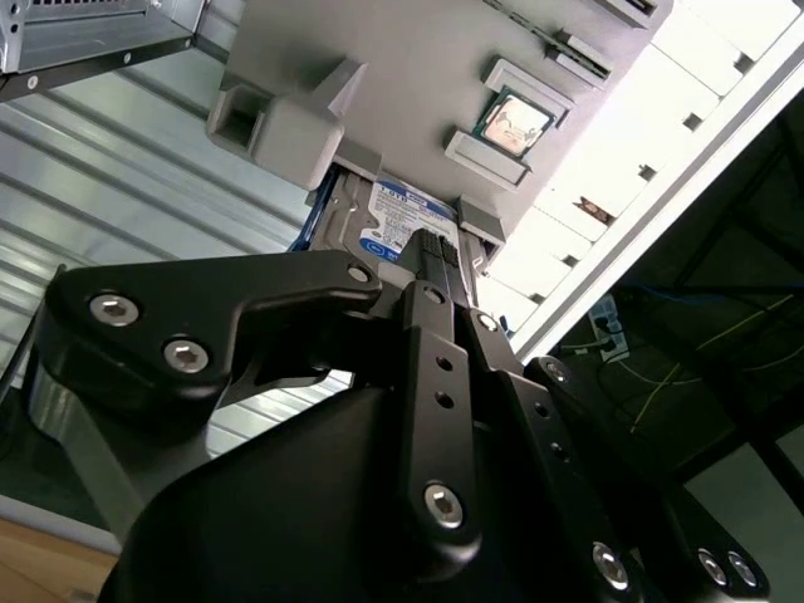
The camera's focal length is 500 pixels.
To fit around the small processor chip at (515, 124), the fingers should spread 0.035 meters.
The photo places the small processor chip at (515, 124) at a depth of 0.308 meters.
